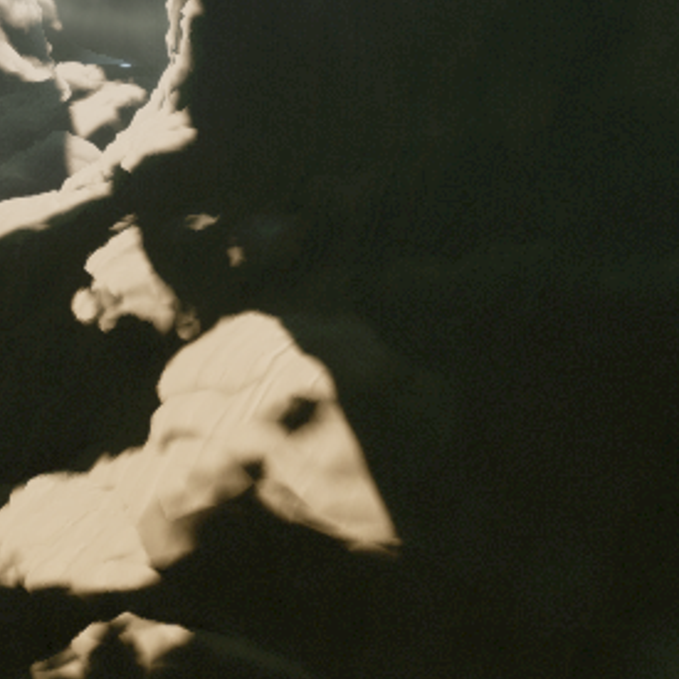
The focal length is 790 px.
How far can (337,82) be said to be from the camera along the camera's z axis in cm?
3366

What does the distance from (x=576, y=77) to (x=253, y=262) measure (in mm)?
14609

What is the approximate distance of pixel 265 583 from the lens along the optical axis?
27.0 m

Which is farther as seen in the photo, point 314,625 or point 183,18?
point 183,18

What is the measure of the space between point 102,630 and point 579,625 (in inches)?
573

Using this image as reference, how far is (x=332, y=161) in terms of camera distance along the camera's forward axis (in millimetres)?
35680

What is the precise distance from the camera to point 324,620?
2718 centimetres

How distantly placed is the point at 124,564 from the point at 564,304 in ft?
60.1

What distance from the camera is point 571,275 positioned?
31.8 metres

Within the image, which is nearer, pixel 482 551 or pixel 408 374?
pixel 482 551

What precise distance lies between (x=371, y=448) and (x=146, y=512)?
7.67m

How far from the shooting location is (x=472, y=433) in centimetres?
2867

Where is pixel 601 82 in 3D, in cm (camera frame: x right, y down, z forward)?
(1027, -1024, 3091)

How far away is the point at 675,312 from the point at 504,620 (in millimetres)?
12538

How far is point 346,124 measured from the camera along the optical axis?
115 ft

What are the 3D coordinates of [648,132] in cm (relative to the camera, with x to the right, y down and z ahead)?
(1220, -843, 3180)

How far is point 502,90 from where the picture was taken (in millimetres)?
32273

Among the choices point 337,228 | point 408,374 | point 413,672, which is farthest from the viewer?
point 337,228

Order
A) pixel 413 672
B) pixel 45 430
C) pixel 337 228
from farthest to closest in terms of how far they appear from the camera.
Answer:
pixel 337 228 > pixel 45 430 > pixel 413 672

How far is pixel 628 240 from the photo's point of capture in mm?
33080

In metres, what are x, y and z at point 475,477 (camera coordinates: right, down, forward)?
(4.30, 4.21, 28.00)

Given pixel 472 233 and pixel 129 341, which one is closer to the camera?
pixel 129 341

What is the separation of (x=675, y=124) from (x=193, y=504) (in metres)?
22.9
